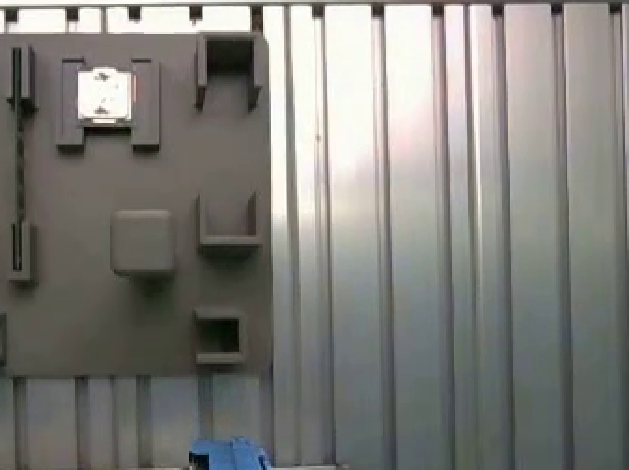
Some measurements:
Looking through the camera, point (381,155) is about 50.8 cm away.
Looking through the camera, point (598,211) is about 52.8 cm away.
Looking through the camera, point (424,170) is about 50.9 cm away.
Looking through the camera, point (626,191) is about 53.3 cm away.
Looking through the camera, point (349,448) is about 47.8 cm away.
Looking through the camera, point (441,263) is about 50.5 cm away.
